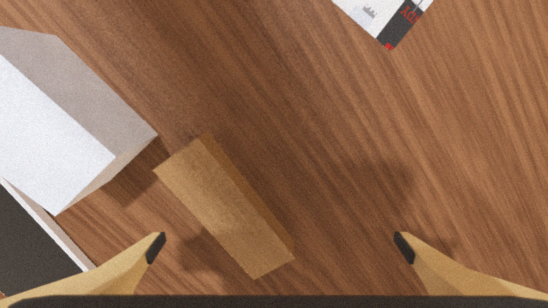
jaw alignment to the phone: Left by 6 in; down by 1 in
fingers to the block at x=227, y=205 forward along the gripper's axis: 1 in
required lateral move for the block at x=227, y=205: Left
